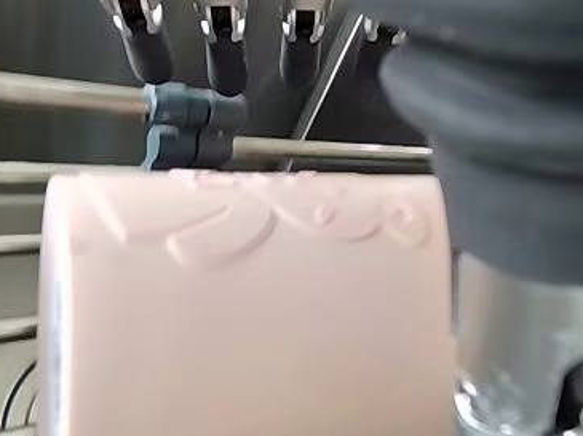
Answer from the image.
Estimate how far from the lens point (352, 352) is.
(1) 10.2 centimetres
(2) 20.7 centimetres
(1) 10.2 centimetres
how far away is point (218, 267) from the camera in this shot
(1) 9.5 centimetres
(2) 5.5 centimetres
(1) 9.5 centimetres
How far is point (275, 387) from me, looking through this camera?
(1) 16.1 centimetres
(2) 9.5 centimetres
(2) 9.5 centimetres
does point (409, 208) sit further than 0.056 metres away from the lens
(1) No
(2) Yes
(2) Yes
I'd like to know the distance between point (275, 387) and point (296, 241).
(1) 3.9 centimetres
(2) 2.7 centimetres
(2) 2.7 centimetres
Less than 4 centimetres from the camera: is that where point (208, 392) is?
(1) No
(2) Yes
(1) No
